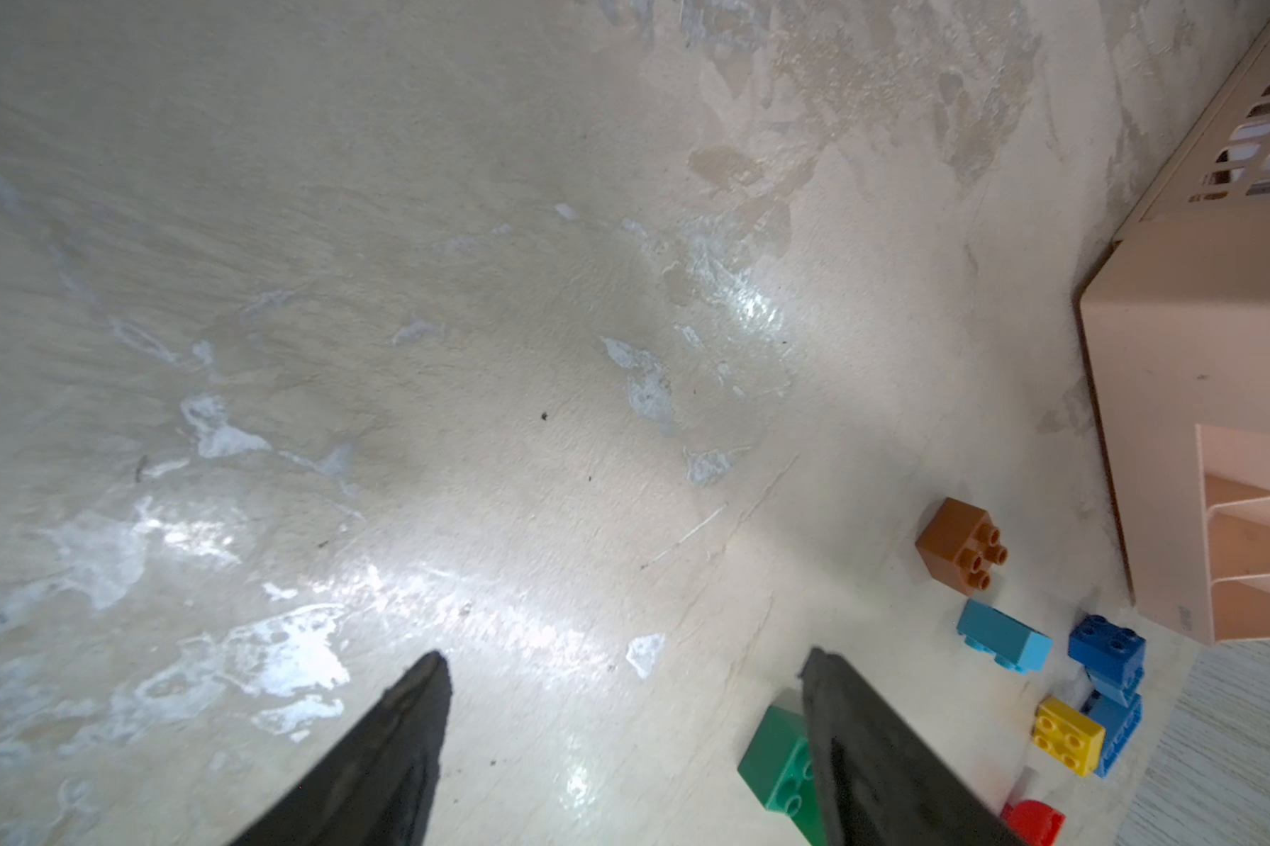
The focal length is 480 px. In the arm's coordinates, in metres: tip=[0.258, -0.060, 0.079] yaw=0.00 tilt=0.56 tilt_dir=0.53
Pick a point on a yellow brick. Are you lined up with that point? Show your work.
Yellow brick: pixel (1068, 735)
Spot straight below the gripper: (545, 548)
Gap right in the picture ≈ 0.358 m
Gap up in the picture ≈ -0.207 m
Picture right, in the arm's axes = (cos(yaw), sin(yaw)) = (cos(0.00), sin(0.00)) = (1.000, 0.000)
Picture up, in the arm's axes = (-sin(yaw), cos(yaw)) = (0.000, 1.000)
Move = gap right × picture right + gap up × picture up = 0.358 × (1.000, 0.000) + (-0.207) × (0.000, 1.000) = (0.358, -0.207) m
New position = tip + move = (0.258, -0.060) + (0.358, -0.207) = (0.616, -0.267) m
Length of the move = √(0.358² + (-0.207)²) = 0.414 m
Lined up (within 0.02 m)? 0.414 ≥ 0.02, so no
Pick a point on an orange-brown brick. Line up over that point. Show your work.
Orange-brown brick: pixel (959, 546)
Spot straight below the gripper: (545, 548)
Gap right in the picture ≈ 0.195 m
Gap up in the picture ≈ -0.037 m
Picture right, in the arm's axes = (cos(yaw), sin(yaw)) = (cos(0.00), sin(0.00)) = (1.000, 0.000)
Picture up, in the arm's axes = (-sin(yaw), cos(yaw)) = (0.000, 1.000)
Move = gap right × picture right + gap up × picture up = 0.195 × (1.000, 0.000) + (-0.037) × (0.000, 1.000) = (0.195, -0.037) m
New position = tip + move = (0.258, -0.060) + (0.195, -0.037) = (0.453, -0.097) m
Length of the move = √(0.195² + (-0.037)²) = 0.198 m
Lined up to begin with (within 0.02 m)? 0.198 ≥ 0.02, so no
